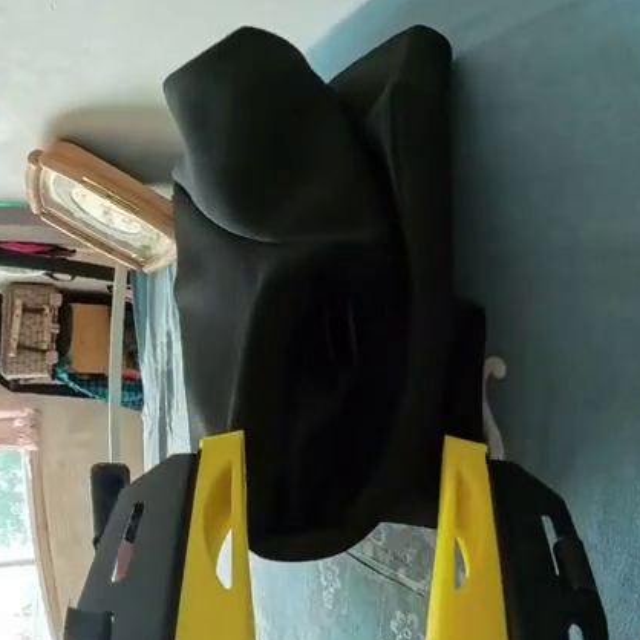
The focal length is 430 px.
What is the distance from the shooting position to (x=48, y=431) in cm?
291.3

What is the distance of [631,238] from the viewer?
7.71 inches

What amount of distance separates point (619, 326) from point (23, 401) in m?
3.579

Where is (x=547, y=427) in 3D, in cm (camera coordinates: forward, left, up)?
(22.3, -13.3, -5.6)

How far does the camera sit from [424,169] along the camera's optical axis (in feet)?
0.908

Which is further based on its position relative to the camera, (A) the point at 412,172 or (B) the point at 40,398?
(B) the point at 40,398

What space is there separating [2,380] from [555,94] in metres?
2.951

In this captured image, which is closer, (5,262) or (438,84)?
(438,84)

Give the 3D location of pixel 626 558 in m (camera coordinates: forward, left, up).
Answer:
(0.162, -0.162, -0.112)

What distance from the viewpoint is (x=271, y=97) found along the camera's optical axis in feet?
0.978

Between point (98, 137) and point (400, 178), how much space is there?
29.34 inches

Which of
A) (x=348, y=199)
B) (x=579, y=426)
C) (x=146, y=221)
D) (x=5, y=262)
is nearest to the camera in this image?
(x=579, y=426)

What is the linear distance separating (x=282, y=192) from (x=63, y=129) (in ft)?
2.304

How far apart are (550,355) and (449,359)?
2.55 inches

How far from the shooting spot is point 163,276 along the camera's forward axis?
1094 millimetres

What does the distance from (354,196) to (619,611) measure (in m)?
0.297

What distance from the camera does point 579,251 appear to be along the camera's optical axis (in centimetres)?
22.2

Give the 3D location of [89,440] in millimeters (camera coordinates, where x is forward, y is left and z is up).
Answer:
(3075, 1860, -849)

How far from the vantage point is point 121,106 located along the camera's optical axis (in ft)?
2.246

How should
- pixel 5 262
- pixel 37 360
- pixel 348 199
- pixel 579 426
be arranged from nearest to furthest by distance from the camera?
1. pixel 579 426
2. pixel 348 199
3. pixel 5 262
4. pixel 37 360

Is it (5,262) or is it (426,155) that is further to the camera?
(5,262)

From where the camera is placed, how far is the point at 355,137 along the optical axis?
1.008ft

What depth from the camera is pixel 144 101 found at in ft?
2.233
